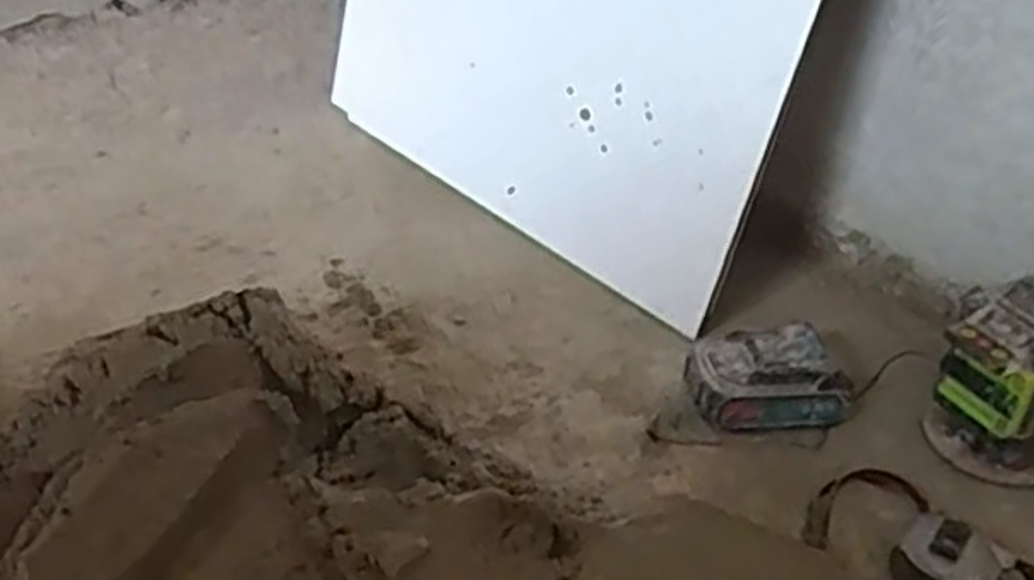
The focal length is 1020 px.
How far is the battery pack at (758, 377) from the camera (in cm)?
77.4
